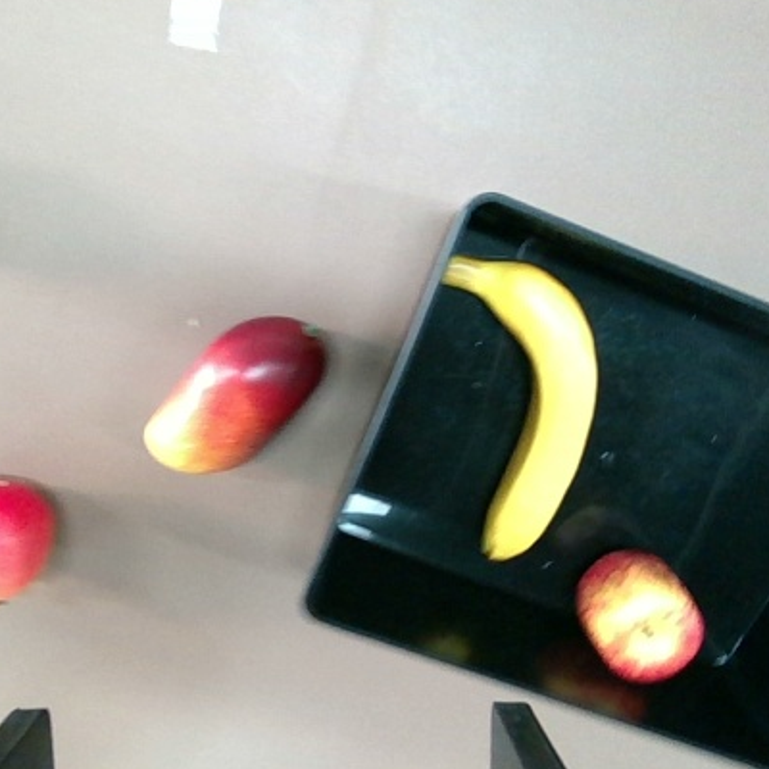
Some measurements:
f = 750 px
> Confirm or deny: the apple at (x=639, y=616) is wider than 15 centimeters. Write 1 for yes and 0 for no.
0
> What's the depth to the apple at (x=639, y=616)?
Close to 45 centimeters.
